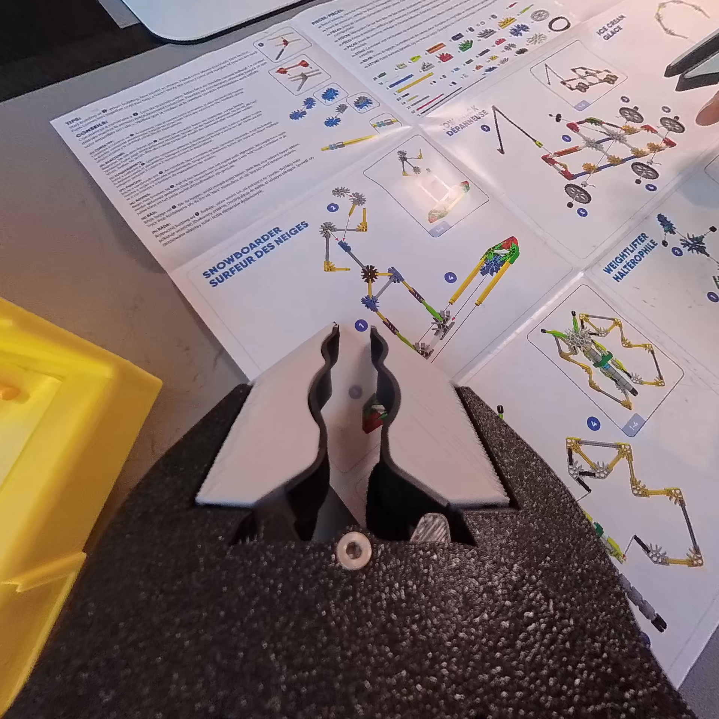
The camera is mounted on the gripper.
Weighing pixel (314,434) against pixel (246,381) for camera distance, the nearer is pixel (314,434).
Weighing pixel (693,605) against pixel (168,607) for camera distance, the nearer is pixel (168,607).
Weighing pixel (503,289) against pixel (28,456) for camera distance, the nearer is pixel (28,456).
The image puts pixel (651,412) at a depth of 15.6 cm.
